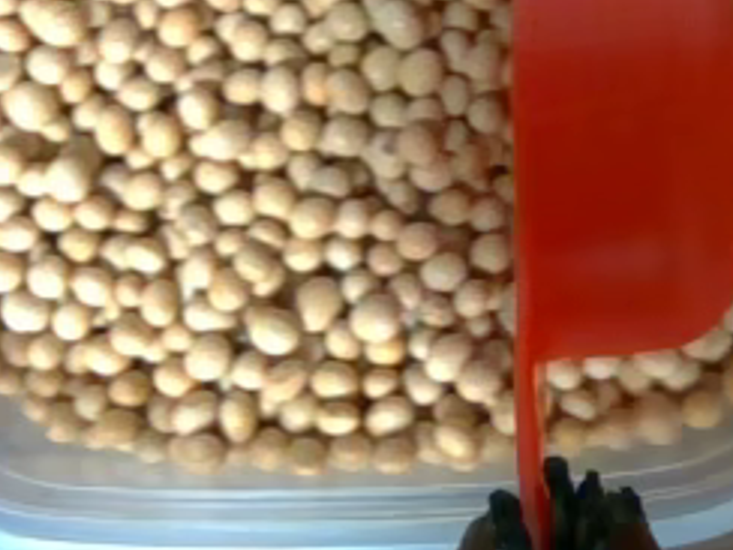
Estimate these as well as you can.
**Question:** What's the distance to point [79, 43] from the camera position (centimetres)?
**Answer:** Approx. 15.9 cm

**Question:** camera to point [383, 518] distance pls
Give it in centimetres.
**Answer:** Approx. 14.7 cm

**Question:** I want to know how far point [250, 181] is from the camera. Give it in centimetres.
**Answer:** Approx. 16.0 cm

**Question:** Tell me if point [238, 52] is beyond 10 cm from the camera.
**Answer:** Yes

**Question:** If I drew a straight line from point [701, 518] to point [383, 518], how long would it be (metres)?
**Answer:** Approx. 0.047 m

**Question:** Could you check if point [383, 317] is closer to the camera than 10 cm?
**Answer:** No

